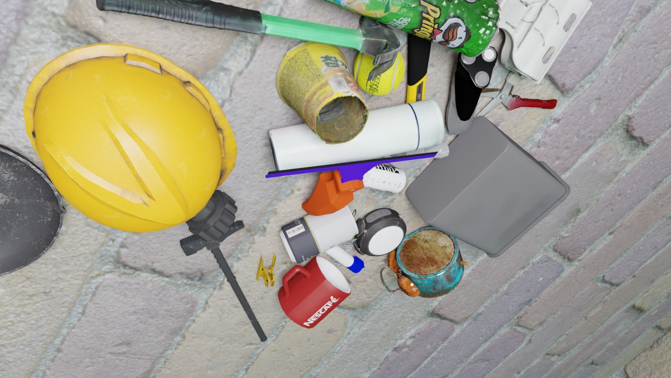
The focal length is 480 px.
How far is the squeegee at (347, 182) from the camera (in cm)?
67.7
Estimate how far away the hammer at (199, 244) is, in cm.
82.1
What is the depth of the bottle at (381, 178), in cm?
74.7
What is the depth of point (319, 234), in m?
0.732
